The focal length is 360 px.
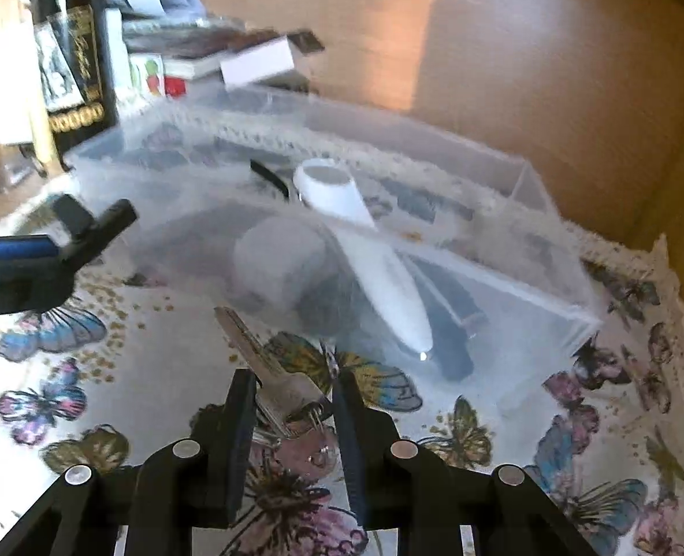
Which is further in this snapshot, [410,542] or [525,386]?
[525,386]

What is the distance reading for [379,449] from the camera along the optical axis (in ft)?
0.257

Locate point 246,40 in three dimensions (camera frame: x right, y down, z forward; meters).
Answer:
(-0.079, -0.220, 0.267)

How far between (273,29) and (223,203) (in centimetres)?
27.2

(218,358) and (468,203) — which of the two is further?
(468,203)

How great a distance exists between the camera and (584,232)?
0.303m

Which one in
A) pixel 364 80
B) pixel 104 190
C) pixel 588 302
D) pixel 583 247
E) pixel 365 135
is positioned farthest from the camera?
pixel 364 80

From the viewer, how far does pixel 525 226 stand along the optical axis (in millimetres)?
214

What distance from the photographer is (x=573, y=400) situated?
173 mm

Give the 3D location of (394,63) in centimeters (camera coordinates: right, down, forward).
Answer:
(6.2, -22.1, 32.0)

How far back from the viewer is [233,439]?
0.076m

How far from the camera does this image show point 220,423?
8.1cm

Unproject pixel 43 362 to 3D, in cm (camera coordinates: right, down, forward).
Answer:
(-14.6, 4.1, 12.7)

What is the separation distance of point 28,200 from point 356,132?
299mm

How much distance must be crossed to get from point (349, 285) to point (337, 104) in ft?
0.531

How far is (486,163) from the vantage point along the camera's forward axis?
23.8 centimetres

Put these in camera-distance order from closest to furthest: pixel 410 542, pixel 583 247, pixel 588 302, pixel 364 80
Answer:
pixel 410 542
pixel 588 302
pixel 583 247
pixel 364 80

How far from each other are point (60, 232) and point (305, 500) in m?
0.230

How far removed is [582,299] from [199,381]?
0.168m

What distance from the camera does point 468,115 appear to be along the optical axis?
335 mm

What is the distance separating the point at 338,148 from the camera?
315 mm

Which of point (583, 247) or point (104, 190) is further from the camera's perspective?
point (583, 247)

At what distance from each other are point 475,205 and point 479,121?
10.4 cm
